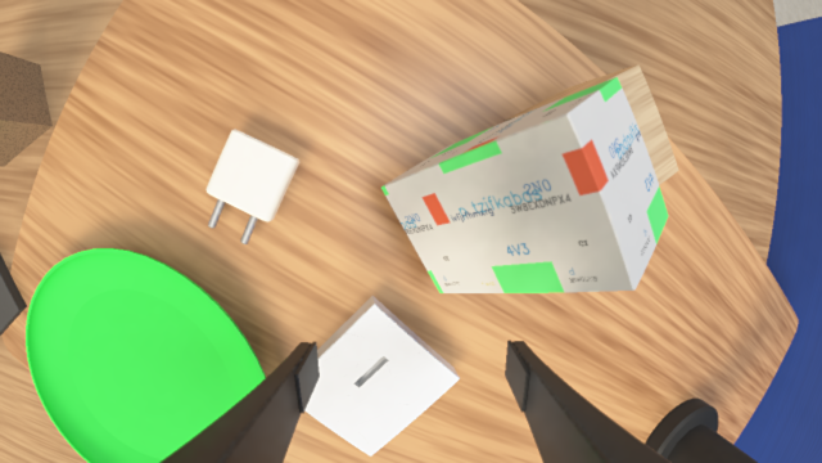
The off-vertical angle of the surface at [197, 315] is 73 deg.
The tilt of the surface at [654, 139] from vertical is 90 deg.
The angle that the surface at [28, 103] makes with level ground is 90 deg.
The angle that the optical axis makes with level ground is 78 deg.
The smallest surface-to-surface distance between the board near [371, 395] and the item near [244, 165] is 6.5 cm.
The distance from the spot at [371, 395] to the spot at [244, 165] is 13.5 cm.
